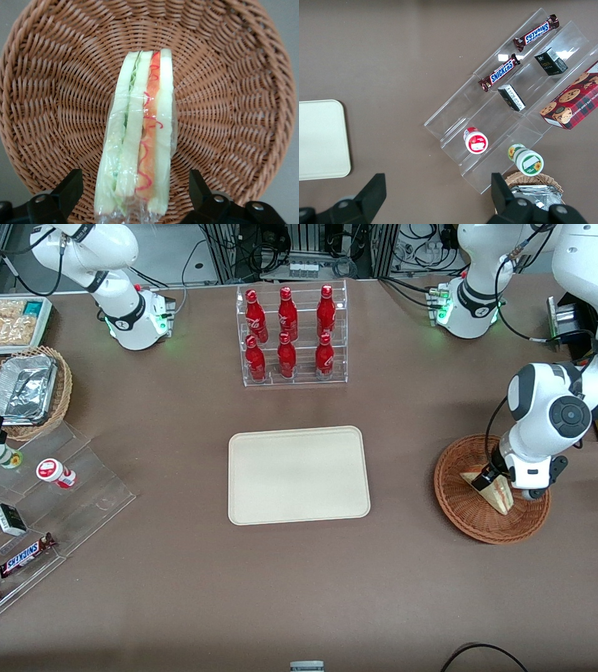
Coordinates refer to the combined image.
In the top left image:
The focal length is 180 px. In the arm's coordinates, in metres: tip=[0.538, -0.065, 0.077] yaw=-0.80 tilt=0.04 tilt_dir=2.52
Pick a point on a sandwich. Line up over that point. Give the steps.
Sandwich: at (140, 139)
Spot straight below the gripper: (137, 172)
Gap right in the picture ≈ 0.005 m
Gap up in the picture ≈ 0.040 m
Picture right, in the arm's axes = (cos(yaw), sin(yaw)) = (cos(-0.80), sin(-0.80)) = (0.697, -0.717)
Picture up, in the arm's axes = (-sin(yaw), cos(yaw)) = (0.717, 0.697)
Move = gap right · picture right + gap up · picture up = 0.005 · (0.697, -0.717) + 0.040 · (0.717, 0.697) = (0.032, 0.024) m
Goal = tip + move = (0.538, -0.065) + (0.032, 0.024) = (0.570, -0.041) m
Length of the move = √(0.032² + 0.024²) = 0.040 m
Lined up already (within 0.02 m)? 0.040 ≥ 0.02, so no
